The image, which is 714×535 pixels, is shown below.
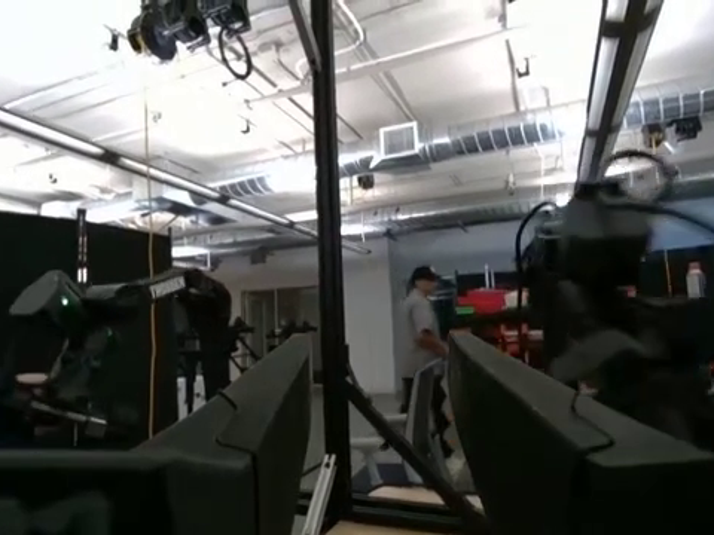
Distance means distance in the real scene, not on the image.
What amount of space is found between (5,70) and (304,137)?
80.31 inches

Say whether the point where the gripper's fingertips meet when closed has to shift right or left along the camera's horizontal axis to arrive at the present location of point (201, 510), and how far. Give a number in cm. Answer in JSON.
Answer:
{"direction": "left", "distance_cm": 1.8}

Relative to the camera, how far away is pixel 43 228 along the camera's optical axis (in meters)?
2.044

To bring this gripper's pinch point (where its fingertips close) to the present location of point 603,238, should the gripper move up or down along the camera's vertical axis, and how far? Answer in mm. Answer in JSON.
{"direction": "up", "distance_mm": 41}

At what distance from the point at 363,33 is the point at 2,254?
2233mm

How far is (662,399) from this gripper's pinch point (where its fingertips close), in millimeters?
277

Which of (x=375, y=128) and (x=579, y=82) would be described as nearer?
(x=579, y=82)

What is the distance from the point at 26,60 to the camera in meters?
2.834

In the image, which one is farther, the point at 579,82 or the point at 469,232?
the point at 469,232

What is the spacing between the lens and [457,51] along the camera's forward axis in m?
2.995

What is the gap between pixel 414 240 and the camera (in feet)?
16.724

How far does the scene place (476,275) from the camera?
16.233 ft

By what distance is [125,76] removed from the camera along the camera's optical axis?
3.029 meters

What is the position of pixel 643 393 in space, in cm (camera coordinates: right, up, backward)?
(17.8, -7.9, -30.9)

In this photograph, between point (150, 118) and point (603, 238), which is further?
point (150, 118)

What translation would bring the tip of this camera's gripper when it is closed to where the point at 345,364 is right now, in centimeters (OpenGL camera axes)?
(-2.5, -15.0, -73.1)

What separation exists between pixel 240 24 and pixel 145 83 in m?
1.039

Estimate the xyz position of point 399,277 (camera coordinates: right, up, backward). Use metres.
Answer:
(0.425, -0.099, -4.976)

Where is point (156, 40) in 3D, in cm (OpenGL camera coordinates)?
(-104.1, 117.9, -245.2)

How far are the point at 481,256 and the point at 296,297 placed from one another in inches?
75.89

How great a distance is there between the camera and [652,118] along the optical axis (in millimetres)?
3465

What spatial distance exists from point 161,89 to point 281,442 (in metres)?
3.594

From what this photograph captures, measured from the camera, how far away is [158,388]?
239.8 centimetres

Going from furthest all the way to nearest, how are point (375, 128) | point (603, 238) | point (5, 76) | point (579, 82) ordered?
point (375, 128) > point (579, 82) > point (5, 76) > point (603, 238)

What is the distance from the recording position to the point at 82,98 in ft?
10.481

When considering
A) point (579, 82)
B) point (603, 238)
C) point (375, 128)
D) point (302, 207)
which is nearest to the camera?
point (603, 238)

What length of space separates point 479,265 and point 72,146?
3729 millimetres
